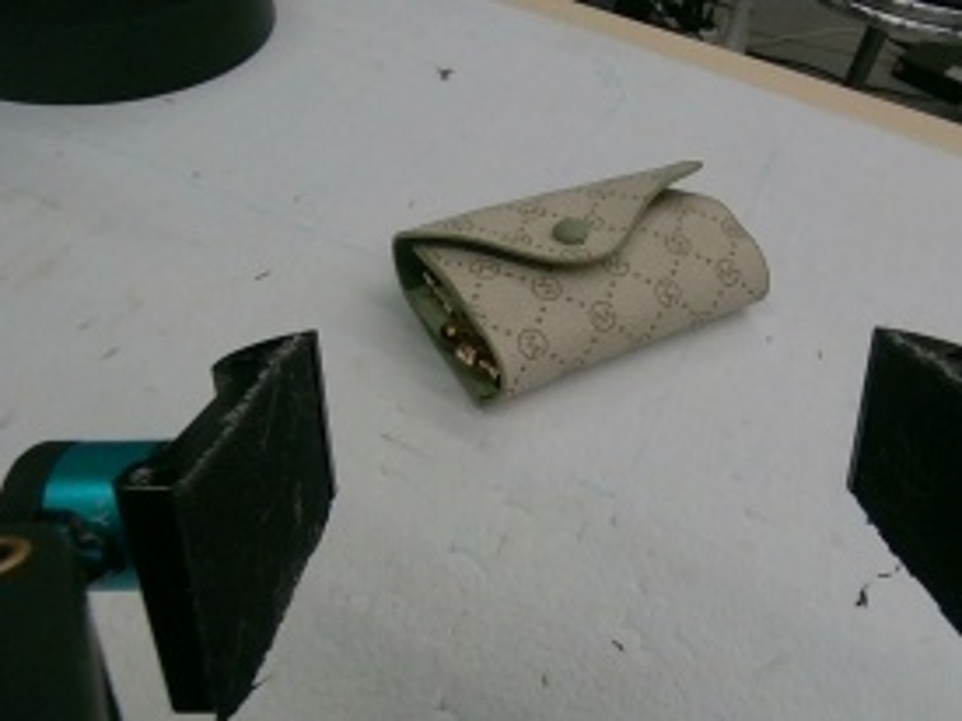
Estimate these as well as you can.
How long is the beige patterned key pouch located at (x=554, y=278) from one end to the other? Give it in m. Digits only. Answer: 0.104
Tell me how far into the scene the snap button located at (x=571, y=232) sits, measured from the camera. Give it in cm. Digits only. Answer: 21.8
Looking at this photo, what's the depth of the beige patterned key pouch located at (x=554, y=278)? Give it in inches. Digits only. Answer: 8.4
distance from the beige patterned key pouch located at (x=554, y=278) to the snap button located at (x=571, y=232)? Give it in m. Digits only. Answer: 0.015
